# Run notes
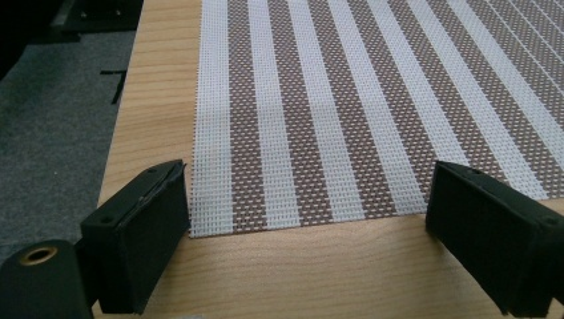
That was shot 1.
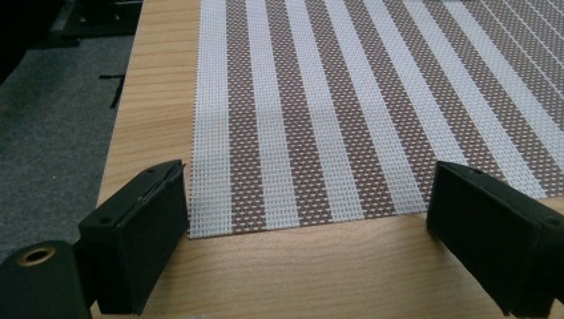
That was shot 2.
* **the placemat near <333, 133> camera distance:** 11.7 cm
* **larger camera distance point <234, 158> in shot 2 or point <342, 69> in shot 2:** Point <342, 69> in shot 2
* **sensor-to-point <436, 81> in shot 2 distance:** 13.3 cm
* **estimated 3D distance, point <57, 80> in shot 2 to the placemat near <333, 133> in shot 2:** 123.9 cm
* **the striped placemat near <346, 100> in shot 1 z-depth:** 12.6 cm
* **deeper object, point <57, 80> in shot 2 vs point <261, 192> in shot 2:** Point <57, 80> in shot 2
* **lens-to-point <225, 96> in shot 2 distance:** 12.7 cm
